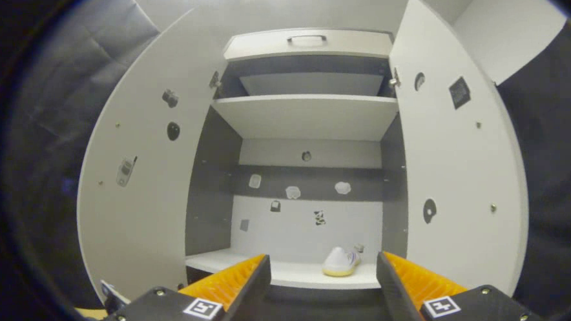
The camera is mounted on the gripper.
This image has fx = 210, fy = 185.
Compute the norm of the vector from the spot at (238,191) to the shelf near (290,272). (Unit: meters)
About 0.383 meters apart.
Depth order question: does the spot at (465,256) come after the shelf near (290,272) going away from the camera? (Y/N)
N
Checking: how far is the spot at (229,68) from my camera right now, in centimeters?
Around 56.9 centimeters.
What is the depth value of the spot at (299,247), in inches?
About 24.1 inches from the camera.
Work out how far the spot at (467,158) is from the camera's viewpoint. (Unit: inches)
6.6 inches or so.
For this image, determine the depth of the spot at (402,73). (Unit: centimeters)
The spot at (402,73) sits about 37.3 centimeters away.
